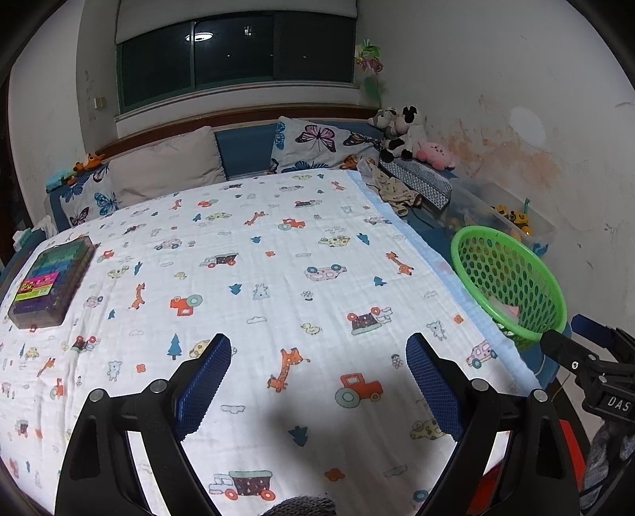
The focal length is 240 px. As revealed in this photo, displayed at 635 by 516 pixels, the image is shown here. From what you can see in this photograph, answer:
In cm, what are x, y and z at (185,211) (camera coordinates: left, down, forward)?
(27.7, -12.4, 45.4)

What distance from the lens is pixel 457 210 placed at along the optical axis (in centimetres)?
84.1

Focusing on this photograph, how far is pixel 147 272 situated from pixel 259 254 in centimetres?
18.3

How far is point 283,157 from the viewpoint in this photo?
113.4 cm

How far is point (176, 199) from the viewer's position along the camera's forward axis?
50.2 cm

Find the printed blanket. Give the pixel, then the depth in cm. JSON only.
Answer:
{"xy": [278, 278], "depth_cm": 30.9}

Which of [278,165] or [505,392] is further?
[278,165]

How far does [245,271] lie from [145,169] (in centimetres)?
103.2

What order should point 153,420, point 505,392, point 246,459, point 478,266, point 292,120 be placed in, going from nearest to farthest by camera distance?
point 153,420, point 246,459, point 505,392, point 478,266, point 292,120

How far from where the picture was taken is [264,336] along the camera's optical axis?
9.59 inches

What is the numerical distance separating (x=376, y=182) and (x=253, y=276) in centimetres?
100.8

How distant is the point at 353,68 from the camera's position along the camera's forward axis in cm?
161.7

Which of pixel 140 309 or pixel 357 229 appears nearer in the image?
pixel 140 309

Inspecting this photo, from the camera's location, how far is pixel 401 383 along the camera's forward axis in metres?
0.205

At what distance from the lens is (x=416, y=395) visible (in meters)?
0.195

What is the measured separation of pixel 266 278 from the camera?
30.9 cm

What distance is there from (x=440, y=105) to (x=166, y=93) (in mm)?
2007

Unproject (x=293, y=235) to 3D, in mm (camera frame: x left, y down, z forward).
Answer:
(38, -54, 383)
